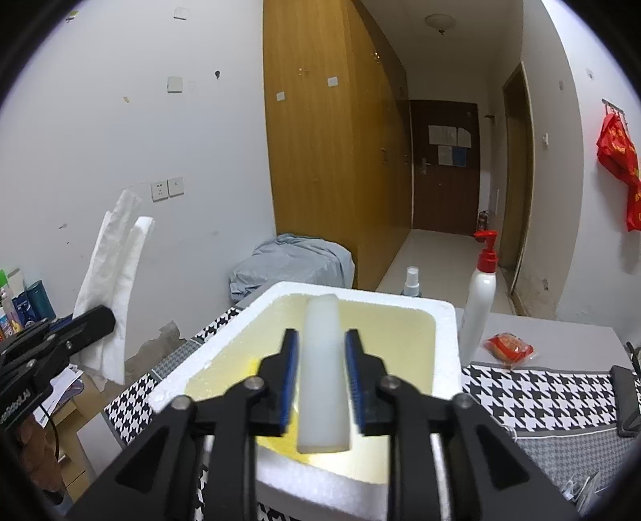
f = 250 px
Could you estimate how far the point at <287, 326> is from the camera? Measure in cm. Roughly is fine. Its depth is about 23 cm.
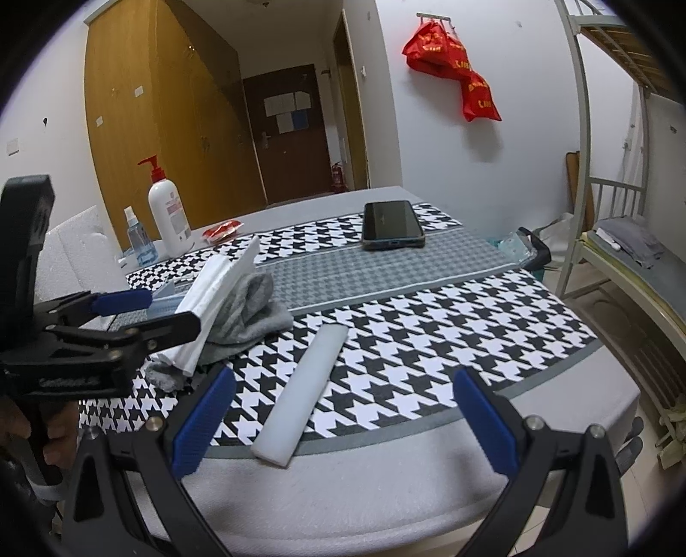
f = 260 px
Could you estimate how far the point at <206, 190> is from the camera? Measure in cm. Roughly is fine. Its depth is about 168 cm.
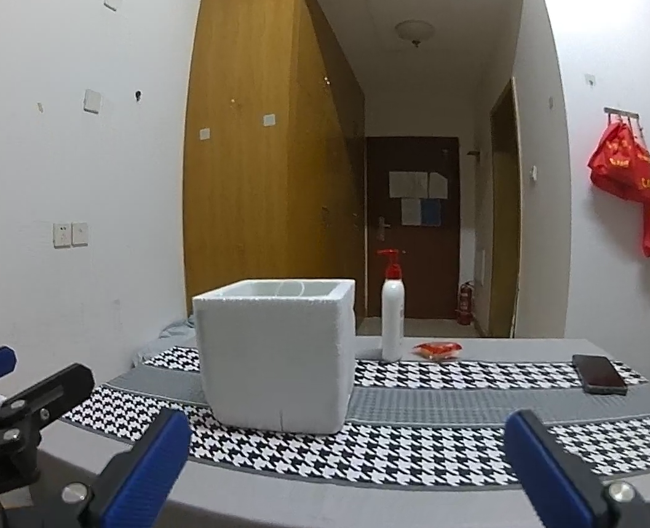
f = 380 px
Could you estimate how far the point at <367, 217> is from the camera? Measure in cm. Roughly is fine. Its depth is about 418 cm.
